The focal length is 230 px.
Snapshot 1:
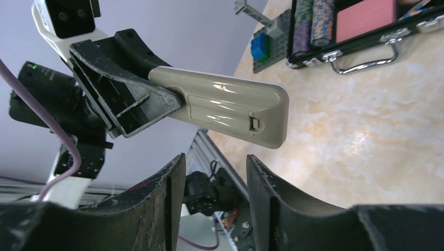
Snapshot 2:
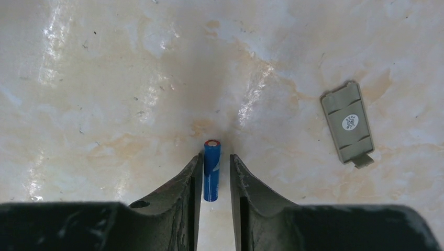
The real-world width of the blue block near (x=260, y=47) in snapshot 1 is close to 45mm.
